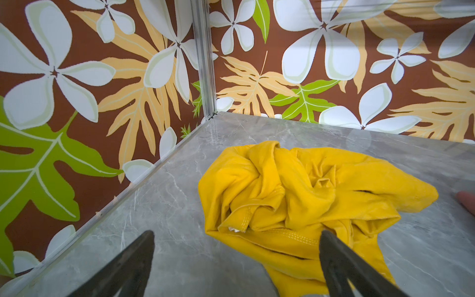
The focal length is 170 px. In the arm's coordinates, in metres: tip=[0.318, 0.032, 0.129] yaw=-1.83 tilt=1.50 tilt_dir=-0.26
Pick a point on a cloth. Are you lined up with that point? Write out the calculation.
Cloth: pixel (276, 195)
Spot straight below the gripper: below the image
Gap right in the image ≈ 0.043 m
Gap up in the image ≈ 0.068 m
Image right, in the arm's axes = (cos(yaw), sin(yaw)) = (cos(-1.83), sin(-1.83)) = (-0.256, -0.967)
Image up, in the arm's axes = (-sin(yaw), cos(yaw)) = (0.967, -0.256)
Move = gap right * image right + gap up * image up = 0.043 * (-0.256, -0.967) + 0.068 * (0.967, -0.256) = (0.055, -0.059) m
New position = tip + move = (0.318, 0.032) + (0.055, -0.059) = (0.373, -0.027) m
Distance to move = sqrt(0.055^2 + (-0.059)^2) = 0.081 m
Lined up (within 0.02 m)? 0.081 >= 0.02, so no
